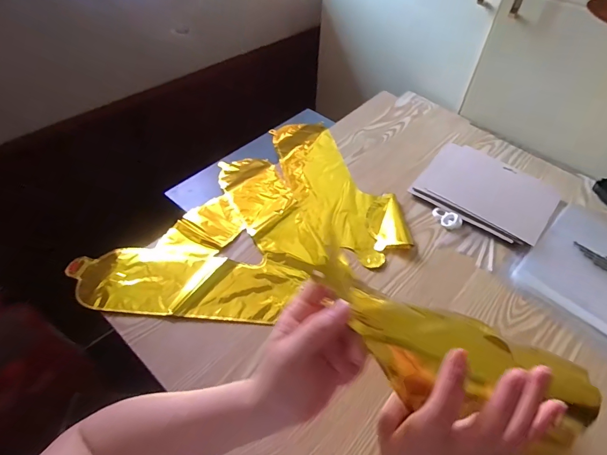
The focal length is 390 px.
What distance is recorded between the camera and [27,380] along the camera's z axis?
3.562 ft

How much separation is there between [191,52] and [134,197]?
459 mm

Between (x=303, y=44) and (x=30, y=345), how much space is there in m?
1.26

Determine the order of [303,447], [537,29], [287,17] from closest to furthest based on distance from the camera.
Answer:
[303,447]
[537,29]
[287,17]

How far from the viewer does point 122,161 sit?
1.00 meters

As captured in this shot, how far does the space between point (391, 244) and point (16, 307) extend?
0.96 meters

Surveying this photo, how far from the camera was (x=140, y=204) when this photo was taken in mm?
1134

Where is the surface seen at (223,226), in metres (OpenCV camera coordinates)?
(-0.134, -0.001, 0.647)

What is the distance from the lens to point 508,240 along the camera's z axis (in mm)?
647

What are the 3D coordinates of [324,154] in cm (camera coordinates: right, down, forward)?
(4.2, -14.9, 78.9)

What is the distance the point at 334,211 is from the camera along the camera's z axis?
2.245 feet

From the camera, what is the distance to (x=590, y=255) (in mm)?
634

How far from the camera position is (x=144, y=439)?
32.8cm

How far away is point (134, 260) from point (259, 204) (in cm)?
22.3

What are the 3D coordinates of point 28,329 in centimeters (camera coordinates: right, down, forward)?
(-74.4, 27.5, 104.7)

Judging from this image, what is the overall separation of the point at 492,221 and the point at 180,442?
0.58 meters

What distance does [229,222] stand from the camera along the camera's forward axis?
2.133 feet

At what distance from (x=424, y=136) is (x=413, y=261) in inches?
13.39

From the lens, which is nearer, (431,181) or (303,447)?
(303,447)

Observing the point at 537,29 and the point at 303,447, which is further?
the point at 537,29

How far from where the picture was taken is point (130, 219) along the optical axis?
44.30 inches

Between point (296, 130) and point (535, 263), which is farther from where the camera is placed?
point (296, 130)

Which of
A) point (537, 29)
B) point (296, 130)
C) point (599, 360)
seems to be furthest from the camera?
point (296, 130)
